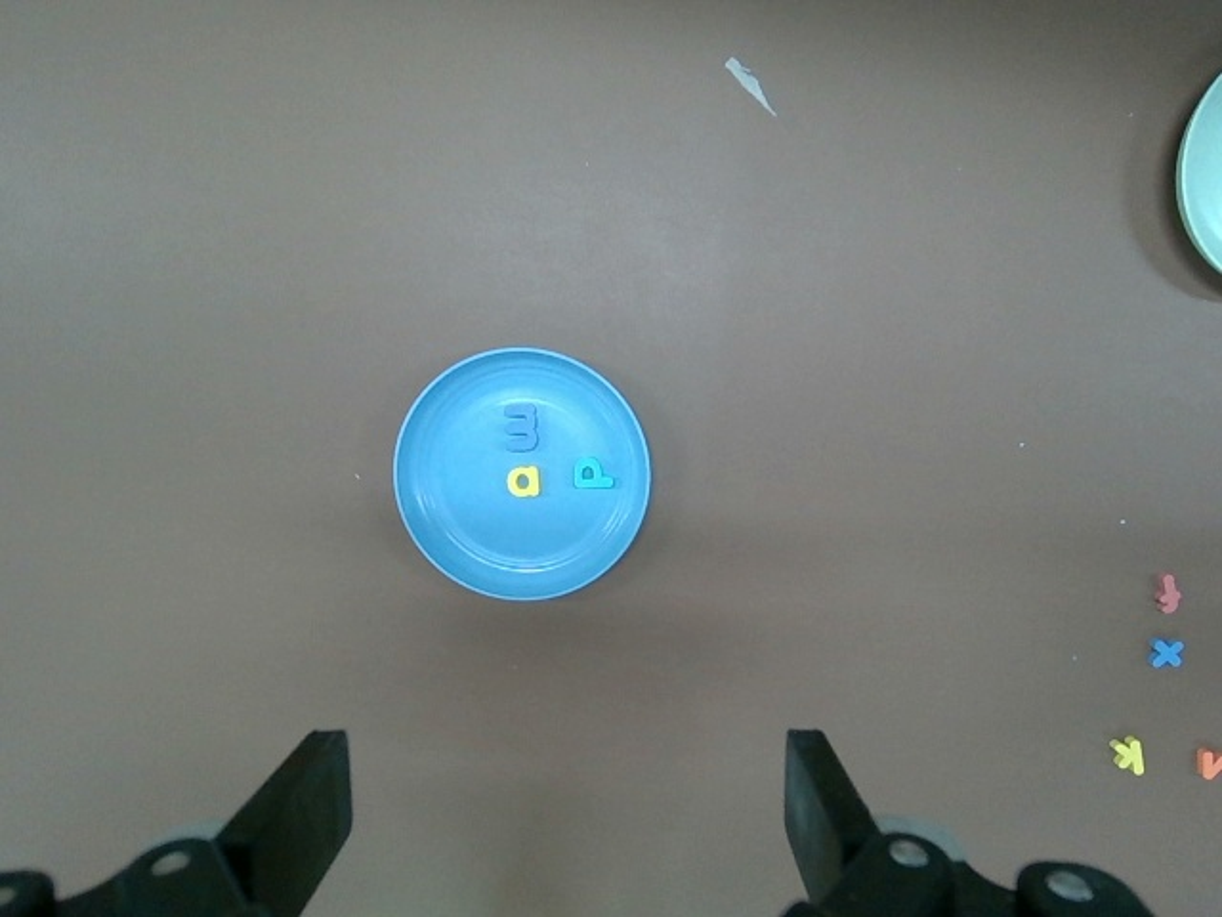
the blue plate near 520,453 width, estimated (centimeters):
19.8
